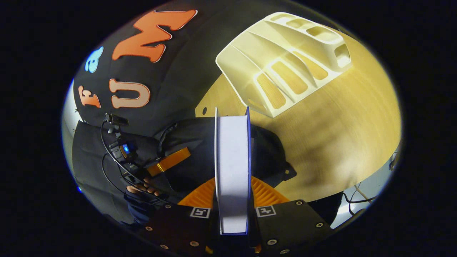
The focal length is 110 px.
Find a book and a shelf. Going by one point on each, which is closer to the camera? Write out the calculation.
Book: pixel (232, 168), depth ≈ 10.7 cm
Shelf: pixel (285, 61), depth ≈ 29.4 cm
Compare the depths: 10.7 < 29.4
Answer: book
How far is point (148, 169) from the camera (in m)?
0.207
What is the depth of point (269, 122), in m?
0.340
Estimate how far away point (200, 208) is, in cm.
6.5
